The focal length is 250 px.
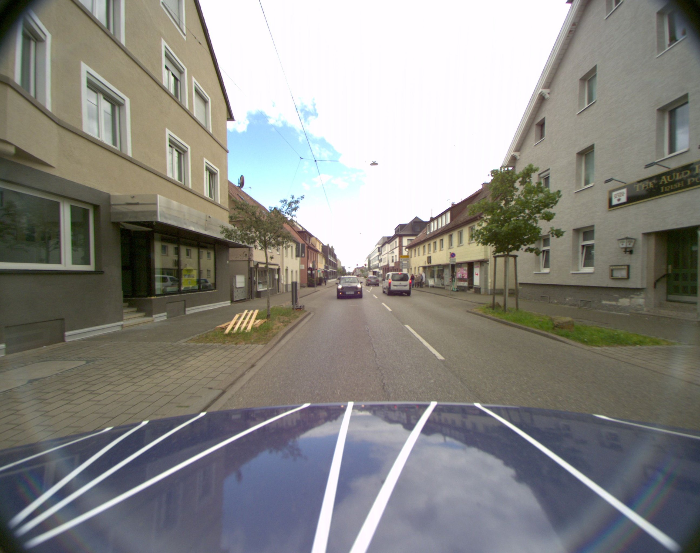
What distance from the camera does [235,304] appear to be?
1382cm

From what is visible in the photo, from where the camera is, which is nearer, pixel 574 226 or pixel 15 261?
pixel 574 226

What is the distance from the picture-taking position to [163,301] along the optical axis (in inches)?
325

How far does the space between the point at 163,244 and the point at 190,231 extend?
3.25 m

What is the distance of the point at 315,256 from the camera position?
3956 cm

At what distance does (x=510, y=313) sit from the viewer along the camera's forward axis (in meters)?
9.30

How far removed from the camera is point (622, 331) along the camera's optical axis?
22.2 feet

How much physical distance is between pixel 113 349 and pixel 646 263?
15.1m

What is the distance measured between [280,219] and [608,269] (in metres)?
11.7

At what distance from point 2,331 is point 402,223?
166 feet

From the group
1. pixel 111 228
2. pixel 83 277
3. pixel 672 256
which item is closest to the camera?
pixel 83 277

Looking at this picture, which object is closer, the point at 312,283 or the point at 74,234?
the point at 74,234

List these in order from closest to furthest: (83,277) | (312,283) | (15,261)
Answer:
(83,277) → (15,261) → (312,283)

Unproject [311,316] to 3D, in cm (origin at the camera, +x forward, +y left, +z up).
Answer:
(1048, 171, -157)

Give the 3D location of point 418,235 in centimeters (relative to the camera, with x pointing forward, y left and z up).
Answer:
(3986, -1094, 713)

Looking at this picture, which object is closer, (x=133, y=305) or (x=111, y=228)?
(x=111, y=228)

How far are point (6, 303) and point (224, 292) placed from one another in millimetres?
7554

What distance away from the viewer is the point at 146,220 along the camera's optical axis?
20.8 feet

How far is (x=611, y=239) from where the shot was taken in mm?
8869

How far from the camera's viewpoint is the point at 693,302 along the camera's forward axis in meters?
7.17

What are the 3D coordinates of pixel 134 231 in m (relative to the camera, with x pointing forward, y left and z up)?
(7.21, 6.37, 1.41)

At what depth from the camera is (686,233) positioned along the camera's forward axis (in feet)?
23.7

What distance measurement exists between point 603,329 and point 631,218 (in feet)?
13.9
